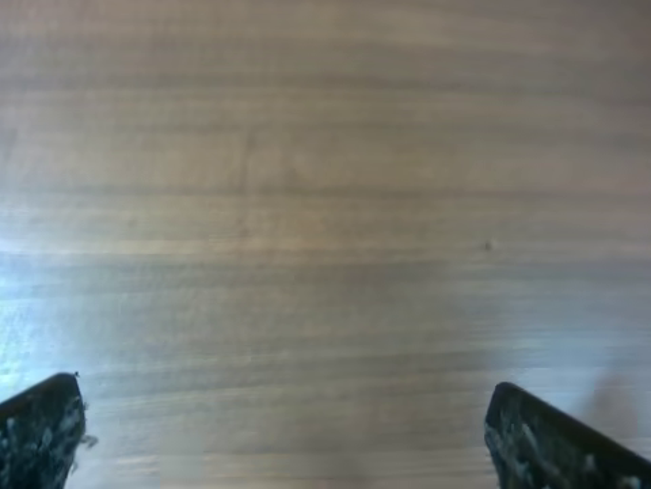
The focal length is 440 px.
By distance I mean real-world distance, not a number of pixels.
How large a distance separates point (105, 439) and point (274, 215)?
0.18 m

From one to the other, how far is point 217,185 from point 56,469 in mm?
249

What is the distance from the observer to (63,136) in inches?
11.89

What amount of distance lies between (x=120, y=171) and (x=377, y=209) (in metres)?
0.19

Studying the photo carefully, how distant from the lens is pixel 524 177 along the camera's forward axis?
0.37 meters

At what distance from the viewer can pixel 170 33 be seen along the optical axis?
35.4 centimetres

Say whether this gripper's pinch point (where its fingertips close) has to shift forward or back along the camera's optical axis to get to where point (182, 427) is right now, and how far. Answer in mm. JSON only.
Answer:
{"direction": "forward", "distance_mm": 158}

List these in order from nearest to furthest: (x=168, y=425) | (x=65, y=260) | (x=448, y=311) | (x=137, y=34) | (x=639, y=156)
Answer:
(x=168, y=425) → (x=65, y=260) → (x=448, y=311) → (x=137, y=34) → (x=639, y=156)

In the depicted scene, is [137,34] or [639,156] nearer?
[137,34]

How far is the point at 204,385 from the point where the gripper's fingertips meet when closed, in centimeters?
18.9

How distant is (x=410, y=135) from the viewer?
14.33 inches

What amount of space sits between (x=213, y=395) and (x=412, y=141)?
244 millimetres

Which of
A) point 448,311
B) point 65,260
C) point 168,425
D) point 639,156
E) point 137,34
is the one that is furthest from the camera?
point 639,156

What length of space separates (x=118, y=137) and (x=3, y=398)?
18.6cm

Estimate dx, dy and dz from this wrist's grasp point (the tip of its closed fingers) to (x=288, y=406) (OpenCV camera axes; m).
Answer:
(-0.015, 0.066, 0.175)

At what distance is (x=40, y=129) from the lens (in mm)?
301

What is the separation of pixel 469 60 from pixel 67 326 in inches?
15.42

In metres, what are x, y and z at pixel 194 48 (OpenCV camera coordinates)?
(-0.108, -0.161, 0.353)

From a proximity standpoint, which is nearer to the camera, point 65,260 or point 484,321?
point 65,260

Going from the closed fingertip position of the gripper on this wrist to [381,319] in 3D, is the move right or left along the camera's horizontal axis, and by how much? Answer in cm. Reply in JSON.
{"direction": "right", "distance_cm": 4.6}

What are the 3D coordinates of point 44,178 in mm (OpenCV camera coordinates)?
(-195, -46, 288)

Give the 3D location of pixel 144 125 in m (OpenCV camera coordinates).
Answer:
(-0.135, -0.089, 0.318)

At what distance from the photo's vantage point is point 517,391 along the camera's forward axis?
0.295 ft

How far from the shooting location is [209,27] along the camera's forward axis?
0.36m

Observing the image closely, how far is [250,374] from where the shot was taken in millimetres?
272

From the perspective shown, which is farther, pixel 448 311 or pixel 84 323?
pixel 448 311

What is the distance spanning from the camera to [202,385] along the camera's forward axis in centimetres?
26.3
